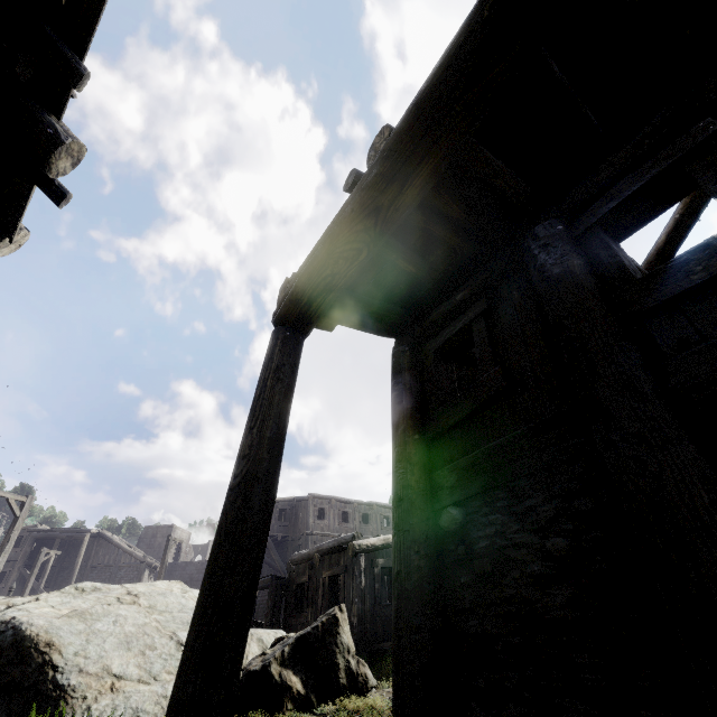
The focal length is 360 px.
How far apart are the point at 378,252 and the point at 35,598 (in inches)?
347

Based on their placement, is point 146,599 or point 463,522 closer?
point 463,522

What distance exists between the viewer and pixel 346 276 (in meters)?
3.86

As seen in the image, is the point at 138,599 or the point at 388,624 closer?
the point at 138,599

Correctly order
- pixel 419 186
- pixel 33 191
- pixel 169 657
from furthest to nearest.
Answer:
pixel 169 657, pixel 33 191, pixel 419 186

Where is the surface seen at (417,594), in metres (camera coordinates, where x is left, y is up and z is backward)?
(-0.60, -2.39, -3.63)

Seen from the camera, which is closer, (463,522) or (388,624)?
(463,522)

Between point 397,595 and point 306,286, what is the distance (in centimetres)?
343

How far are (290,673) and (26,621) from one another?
4.28 metres

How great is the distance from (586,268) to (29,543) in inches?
1853

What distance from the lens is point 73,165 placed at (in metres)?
4.30

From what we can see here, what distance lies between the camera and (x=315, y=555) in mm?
13031

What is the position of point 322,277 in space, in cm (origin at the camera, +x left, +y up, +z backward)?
(39, 88, -387)

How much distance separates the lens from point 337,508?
29.8 m

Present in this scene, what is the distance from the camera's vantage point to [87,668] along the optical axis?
5.56 m

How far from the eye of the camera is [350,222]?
3422 mm

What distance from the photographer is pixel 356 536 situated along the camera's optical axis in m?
11.9

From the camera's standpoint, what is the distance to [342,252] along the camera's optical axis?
11.9 feet

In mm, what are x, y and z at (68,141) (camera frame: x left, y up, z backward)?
(3178, 2379, -3934)

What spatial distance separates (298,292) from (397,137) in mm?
1873

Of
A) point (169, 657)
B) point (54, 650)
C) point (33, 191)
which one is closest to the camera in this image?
point (33, 191)

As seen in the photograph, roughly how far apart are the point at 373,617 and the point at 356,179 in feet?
38.6

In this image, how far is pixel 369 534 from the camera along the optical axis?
30188mm
